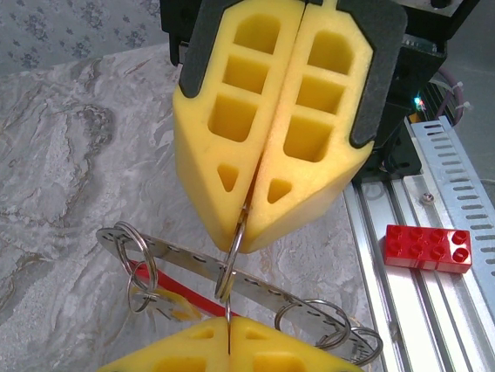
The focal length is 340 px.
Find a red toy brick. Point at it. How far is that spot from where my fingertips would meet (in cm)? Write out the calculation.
Where the fingertips would meet: at (227, 339), depth ~ 9.3 cm
Red toy brick: at (434, 249), depth ~ 28.4 cm
Forward = object depth - fingertip depth = 28.4 - 9.3 = 19.1 cm
Right of the fingertips ~ 17.6 cm
Down from the fingertips ~ -0.2 cm
Total distance = sqrt(forward**2 + right**2 + down**2) = sqrt(19.1**2 + 17.6**2 + (-0.2)**2) = 26.0 cm
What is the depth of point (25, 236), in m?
0.409
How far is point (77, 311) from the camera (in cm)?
34.3
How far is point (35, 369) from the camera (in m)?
0.319
